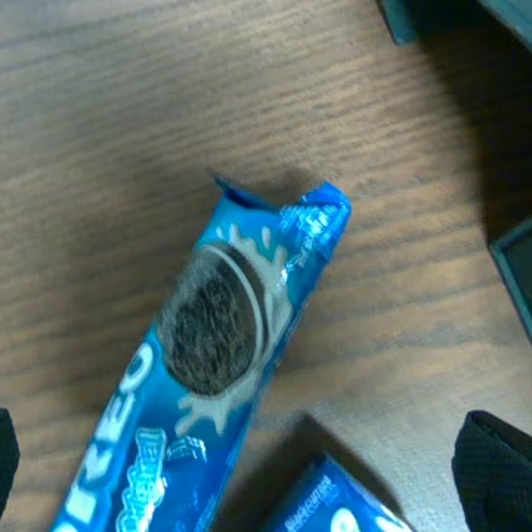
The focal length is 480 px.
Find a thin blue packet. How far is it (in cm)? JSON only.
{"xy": [160, 457], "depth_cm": 14.1}
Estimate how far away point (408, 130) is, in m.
0.203
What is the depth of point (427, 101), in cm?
20.6
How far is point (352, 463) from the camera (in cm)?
17.4
